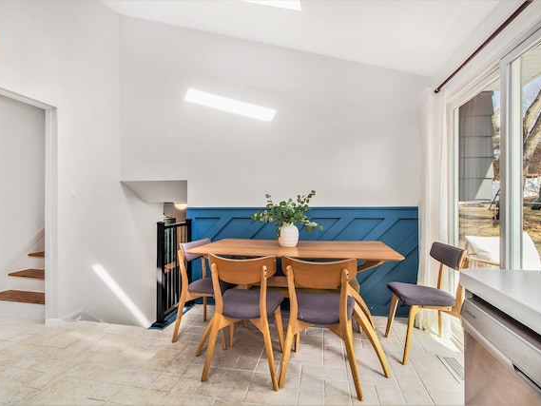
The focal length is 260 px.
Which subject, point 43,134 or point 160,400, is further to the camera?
point 43,134

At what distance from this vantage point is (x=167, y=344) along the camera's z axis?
2.13 metres

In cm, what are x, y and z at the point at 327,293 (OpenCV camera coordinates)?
(45, 72, 208)

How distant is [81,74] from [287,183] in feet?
8.24

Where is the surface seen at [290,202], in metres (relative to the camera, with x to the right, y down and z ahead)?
(0.18, -0.01, 2.37)

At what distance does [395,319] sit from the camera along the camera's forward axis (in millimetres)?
2596

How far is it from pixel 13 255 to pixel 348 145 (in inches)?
159

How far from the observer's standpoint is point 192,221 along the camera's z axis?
10.00 feet

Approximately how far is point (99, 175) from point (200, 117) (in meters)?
1.35

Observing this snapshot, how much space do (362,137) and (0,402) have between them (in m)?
3.44

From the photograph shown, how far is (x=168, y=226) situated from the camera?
2.73 meters

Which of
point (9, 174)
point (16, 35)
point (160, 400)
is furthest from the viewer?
point (9, 174)

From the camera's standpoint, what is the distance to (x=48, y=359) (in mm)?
1923

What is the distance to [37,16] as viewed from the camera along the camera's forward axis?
2.31 m

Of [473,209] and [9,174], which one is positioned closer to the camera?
[473,209]

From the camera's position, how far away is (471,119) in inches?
87.9

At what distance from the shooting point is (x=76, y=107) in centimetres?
270

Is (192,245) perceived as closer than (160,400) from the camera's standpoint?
No

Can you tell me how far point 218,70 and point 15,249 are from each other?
3.20 m

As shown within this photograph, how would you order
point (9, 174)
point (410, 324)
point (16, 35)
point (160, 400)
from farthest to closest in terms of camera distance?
1. point (9, 174)
2. point (16, 35)
3. point (410, 324)
4. point (160, 400)

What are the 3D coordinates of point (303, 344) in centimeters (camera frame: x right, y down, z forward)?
(27, 116, 214)

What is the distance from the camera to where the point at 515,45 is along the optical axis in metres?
1.58

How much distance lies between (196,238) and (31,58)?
2257 mm
